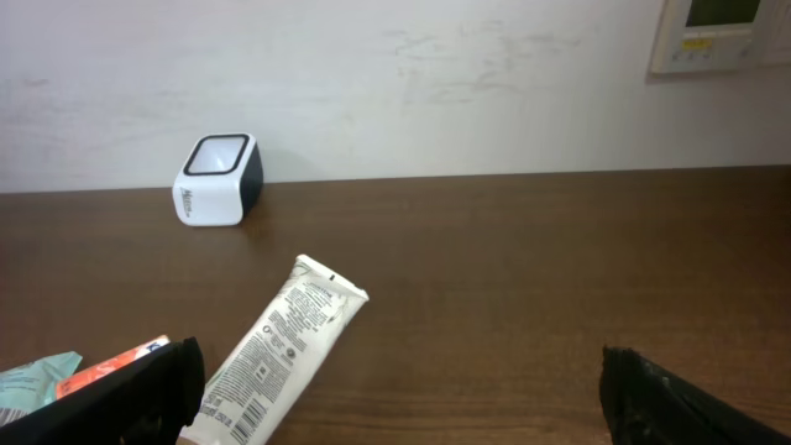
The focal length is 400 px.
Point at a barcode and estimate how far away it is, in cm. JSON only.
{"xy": [245, 427], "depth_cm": 23.5}
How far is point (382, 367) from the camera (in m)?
0.310
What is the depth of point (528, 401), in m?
0.276
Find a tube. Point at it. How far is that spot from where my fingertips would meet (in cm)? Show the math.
Where the fingertips would meet: at (391, 368), depth ≈ 9.5 cm
Tube: at (262, 377), depth ≈ 25.9 cm
Forward = object depth - fingertip depth = 25.9 - 9.5 = 16.4 cm
Right of the fingertips ≈ -8.4 cm
Down from the fingertips ≈ 6.7 cm
Total distance = sqrt(forward^2 + right^2 + down^2) = sqrt(16.4^2 + (-8.4)^2 + 6.7^2) = 19.6 cm
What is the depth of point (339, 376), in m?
0.305
